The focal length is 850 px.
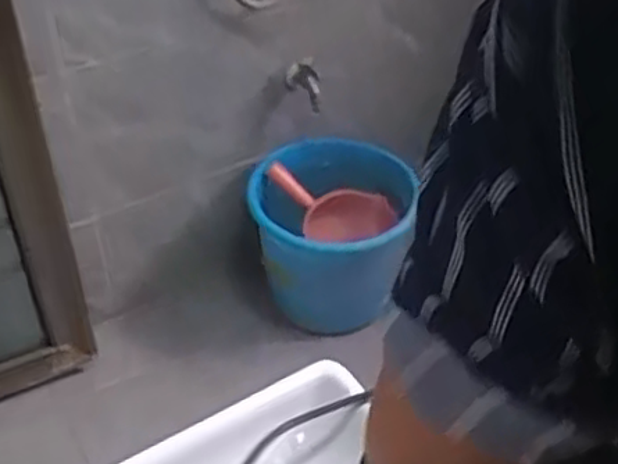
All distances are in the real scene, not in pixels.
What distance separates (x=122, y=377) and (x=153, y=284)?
0.19 metres

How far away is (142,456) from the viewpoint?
510mm

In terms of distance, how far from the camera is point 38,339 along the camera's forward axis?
5.069ft

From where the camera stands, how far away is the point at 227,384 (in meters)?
1.61

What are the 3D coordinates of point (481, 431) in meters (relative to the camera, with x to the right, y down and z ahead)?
(0.059, 0.069, 0.293)

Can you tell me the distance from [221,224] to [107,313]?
0.28 meters

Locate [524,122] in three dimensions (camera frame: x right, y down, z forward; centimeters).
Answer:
(6.4, -3.3, 25.3)

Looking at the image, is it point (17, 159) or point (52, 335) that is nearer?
point (17, 159)

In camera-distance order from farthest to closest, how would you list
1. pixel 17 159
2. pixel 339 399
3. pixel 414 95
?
1. pixel 414 95
2. pixel 17 159
3. pixel 339 399

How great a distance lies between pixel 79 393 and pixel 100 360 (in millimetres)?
73

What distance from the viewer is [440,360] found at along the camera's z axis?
0.959 feet

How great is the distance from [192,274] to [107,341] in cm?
21.2

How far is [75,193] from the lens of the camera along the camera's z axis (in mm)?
1476

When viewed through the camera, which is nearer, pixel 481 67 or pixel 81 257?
pixel 481 67

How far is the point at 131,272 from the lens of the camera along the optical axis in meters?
1.65

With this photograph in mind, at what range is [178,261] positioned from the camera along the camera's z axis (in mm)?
1705

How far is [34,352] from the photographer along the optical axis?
1554mm

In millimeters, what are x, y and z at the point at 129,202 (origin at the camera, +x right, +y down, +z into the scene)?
(-327, -55, 1568)

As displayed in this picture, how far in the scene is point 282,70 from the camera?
1.59 m

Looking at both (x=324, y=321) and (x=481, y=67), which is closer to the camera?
(x=481, y=67)

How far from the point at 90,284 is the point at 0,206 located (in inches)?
11.50

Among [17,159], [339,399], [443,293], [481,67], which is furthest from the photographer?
[17,159]

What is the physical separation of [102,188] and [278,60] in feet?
1.27
